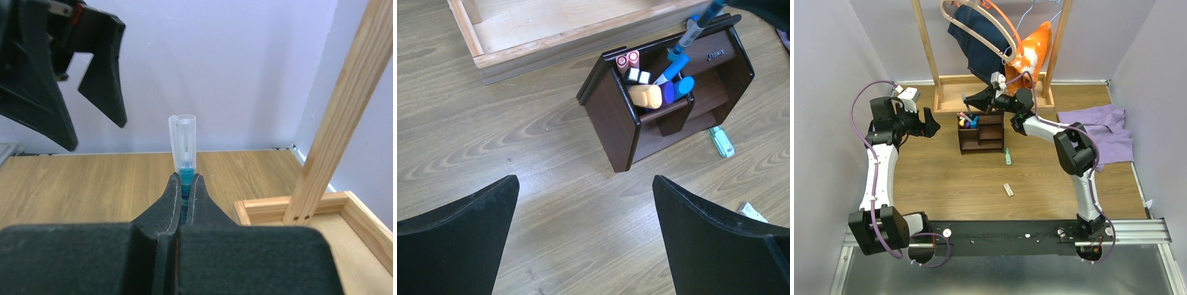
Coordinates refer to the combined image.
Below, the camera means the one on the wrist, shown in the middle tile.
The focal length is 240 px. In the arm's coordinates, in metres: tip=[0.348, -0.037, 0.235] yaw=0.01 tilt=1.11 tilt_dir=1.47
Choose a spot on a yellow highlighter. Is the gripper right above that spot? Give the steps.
Yellow highlighter: pixel (646, 96)
Spot straight below the gripper: (558, 195)
Error right in the picture ≈ 0.070 m
Error up in the picture ≈ 0.088 m
Picture right, in the arm's axes = (cos(yaw), sin(yaw)) = (cos(0.01), sin(0.01)) = (1.000, 0.010)
Picture up, in the arm's axes = (-sin(yaw), cos(yaw)) = (-0.010, 1.000)
Move = error right × picture right + error up × picture up = 0.070 × (1.000, 0.010) + 0.088 × (-0.010, 1.000) = (0.069, 0.089) m
New position = tip + move = (0.348, -0.037) + (0.069, 0.089) = (0.417, 0.052) m
Distance to move = √(0.069² + 0.089²) = 0.113 m
Lined up (within 0.02 m)? 0.113 ≥ 0.02, so no
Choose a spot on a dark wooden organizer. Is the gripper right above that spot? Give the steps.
Dark wooden organizer: pixel (613, 126)
Spot straight below the gripper: (558, 195)
Error right in the picture ≈ 0.061 m
Error up in the picture ≈ 0.084 m
Picture right, in the arm's axes = (cos(yaw), sin(yaw)) = (cos(0.01), sin(0.01)) = (1.000, 0.010)
Picture up, in the arm's axes = (-sin(yaw), cos(yaw)) = (-0.010, 1.000)
Move = error right × picture right + error up × picture up = 0.061 × (1.000, 0.010) + 0.084 × (-0.010, 1.000) = (0.060, 0.085) m
New position = tip + move = (0.348, -0.037) + (0.060, 0.085) = (0.408, 0.048) m
Distance to move = √(0.060² + 0.085²) = 0.104 m
Lined up (within 0.02 m)? 0.104 ≥ 0.02, so no
